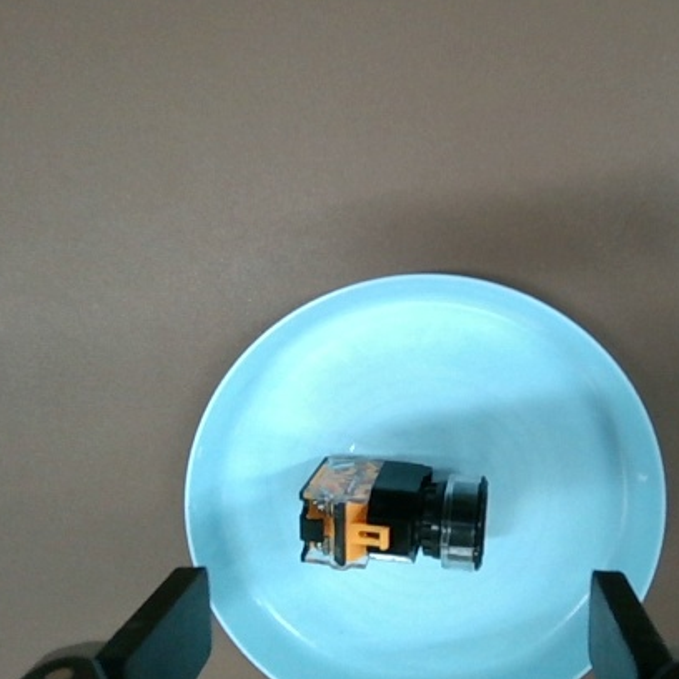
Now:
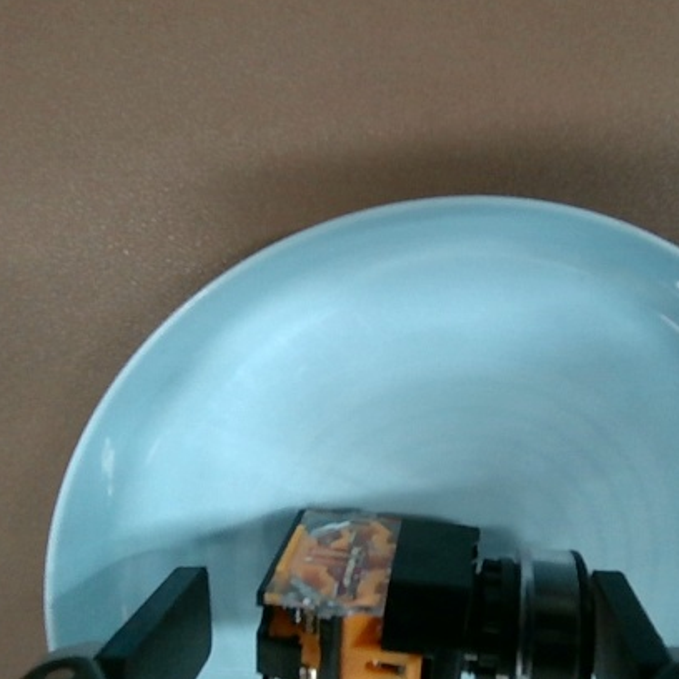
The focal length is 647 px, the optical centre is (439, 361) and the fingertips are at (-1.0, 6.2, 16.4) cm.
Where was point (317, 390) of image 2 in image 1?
[334, 385]
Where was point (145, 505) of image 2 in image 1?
[236, 454]
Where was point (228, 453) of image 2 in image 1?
[284, 423]
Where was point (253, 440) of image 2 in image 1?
[299, 415]
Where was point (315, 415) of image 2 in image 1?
[334, 400]
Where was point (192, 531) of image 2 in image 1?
[262, 470]
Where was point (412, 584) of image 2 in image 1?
[384, 489]
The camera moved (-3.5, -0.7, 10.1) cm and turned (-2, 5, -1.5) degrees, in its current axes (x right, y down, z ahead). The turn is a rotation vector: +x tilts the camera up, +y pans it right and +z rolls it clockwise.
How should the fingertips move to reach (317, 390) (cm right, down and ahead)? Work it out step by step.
Match in image 1: (334, 385)
Lens distortion: small
With the camera's turn undone = (334, 385) rotated by (2, -5, 1.5) degrees = (275, 359)
Shift in x = 275 - 317 = -42 px
Pixels from centre = 275 - 439 = -164 px
Depth = (focal length · move right - pixels from centre · move ahead) / shift = (647 · (-3.5) - (-164) · 10.1) / (-42) = (-2264.5 - (-1656.4)) / (-42) = -608.1 / (-42) = 14.5 cm
Right of the camera = (x - centre x) · depth / focal length = (317 - 439) · 14.5 / 647 = -2.7 cm
Down from the camera = (y - centre y) · depth / focal length = (390 - 361) · 14.5 / 647 = 0.6 cm
Offset = (right, down, depth) - fingertips = (-2.7, 0.6, 14.5) - (-1.0, 6.2, 16.4) = (-1.7, -5.6, -1.9) cm
Between the fingers? no
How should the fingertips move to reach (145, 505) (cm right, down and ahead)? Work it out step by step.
Match in image 1: (236, 454)
Lens distortion: small
With the camera's turn undone = (236, 454) rotated by (2, -5, 1.5) degrees = (171, 427)
Shift in y = 427 - 505 = -78 px
Pixels from centre = 427 - 361 = 66 px
Depth = (focal length · move down - pixels from centre · move ahead) / shift = (647 · (-0.7) - 66 · 10.1) / (-78) = (-452.9 - 666.6) / (-78) = -1119.5 / (-78) = 14.4 cm
Right of the camera = (x - centre x) · depth / focal length = (145 - 439) · 14.4 / 647 = -6.5 cm
Down from the camera = (y - centre y) · depth / focal length = (505 - 361) · 14.4 / 647 = 3.2 cm
Offset = (right, down, depth) - fingertips = (-6.5, 3.2, 14.4) - (-1.0, 6.2, 16.4) = (-5.5, -3.0, -2.0) cm
Between the fingers? no
